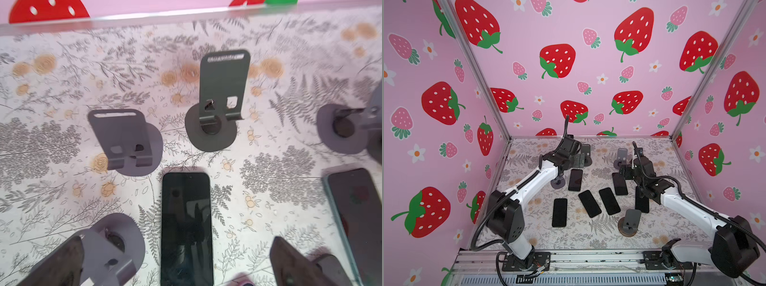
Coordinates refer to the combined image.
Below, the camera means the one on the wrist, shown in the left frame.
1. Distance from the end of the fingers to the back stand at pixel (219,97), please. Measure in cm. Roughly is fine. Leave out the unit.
18
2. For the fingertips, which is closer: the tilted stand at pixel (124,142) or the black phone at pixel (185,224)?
tilted stand
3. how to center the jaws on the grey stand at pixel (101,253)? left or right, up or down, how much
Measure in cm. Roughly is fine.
left by 7, then down by 9
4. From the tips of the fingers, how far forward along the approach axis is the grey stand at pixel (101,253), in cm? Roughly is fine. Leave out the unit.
6
